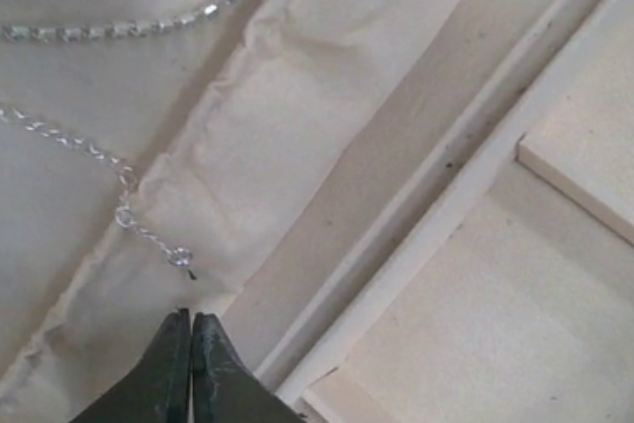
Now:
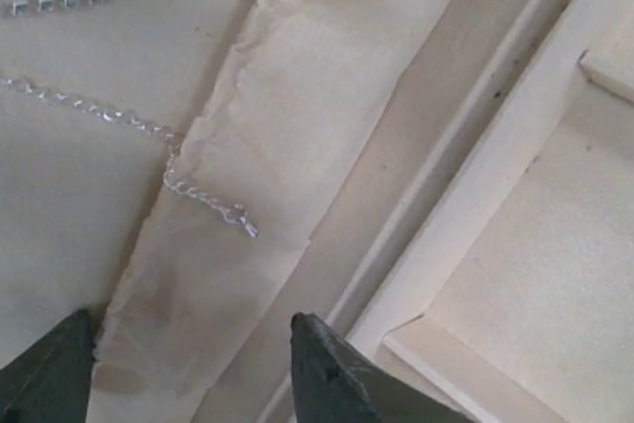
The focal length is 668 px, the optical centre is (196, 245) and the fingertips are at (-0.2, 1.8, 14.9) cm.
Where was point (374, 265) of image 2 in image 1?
[311, 319]
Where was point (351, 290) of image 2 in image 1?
[286, 343]
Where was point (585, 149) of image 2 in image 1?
[505, 222]
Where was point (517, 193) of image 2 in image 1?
[438, 258]
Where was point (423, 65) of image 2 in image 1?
[379, 126]
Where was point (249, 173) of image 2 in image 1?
[201, 216]
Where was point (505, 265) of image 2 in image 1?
[421, 326]
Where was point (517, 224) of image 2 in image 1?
[436, 287]
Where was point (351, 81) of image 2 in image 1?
[318, 132]
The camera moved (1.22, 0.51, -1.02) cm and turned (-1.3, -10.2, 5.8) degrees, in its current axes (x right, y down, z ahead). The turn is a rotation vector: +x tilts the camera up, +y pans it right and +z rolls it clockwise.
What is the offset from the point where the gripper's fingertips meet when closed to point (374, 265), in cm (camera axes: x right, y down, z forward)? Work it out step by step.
Match in image 1: (311, 319)
Lens distortion: small
With the camera's turn undone = (311, 319) rotated by (1.3, 10.2, -5.8) degrees = (445, 288)
Shift in x = 445 - 374 = 71 px
Pixels from centre = 445 - 196 = 249 px
Depth = (focal length * move right - pixels from centre * move ahead) / shift = (668 * 1.22 - 249 * (-1.02)) / 71 = (814.96 - (-253.98)) / 71 = 1068.94 / 71 = 15.1 cm
Right of the camera = (x - centre x) * depth / focal length = (374 - 196) * 15.1 / 668 = 4.0 cm
Down from the camera = (y - centre y) * depth / focal length = (265 - 245) * 15.1 / 668 = 0.5 cm
Offset = (right, down, depth) - fingertips = (4.0, 0.5, 15.1) - (-0.2, 1.8, 14.9) = (4.2, -1.3, 0.2) cm
Is that point where the fingertips would close? maybe
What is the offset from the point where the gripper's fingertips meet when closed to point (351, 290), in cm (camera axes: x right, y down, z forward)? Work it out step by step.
Match in image 1: (286, 343)
Lens distortion: small
With the camera's turn undone = (286, 343) rotated by (1.3, 10.2, -5.8) degrees = (420, 315)
Shift in x = 420 - 351 = 69 px
Pixels from centre = 420 - 196 = 224 px
Depth = (focal length * move right - pixels from centre * move ahead) / shift = (668 * 1.22 - 224 * (-1.02)) / 69 = (814.96 - (-228.48)) / 69 = 1043.44 / 69 = 15.1 cm
Right of the camera = (x - centre x) * depth / focal length = (351 - 196) * 15.1 / 668 = 3.5 cm
Down from the camera = (y - centre y) * depth / focal length = (290 - 245) * 15.1 / 668 = 1.0 cm
Offset = (right, down, depth) - fingertips = (3.5, 1.0, 15.1) - (-0.2, 1.8, 14.9) = (3.7, -0.8, 0.2) cm
Is that point where the fingertips would close? maybe
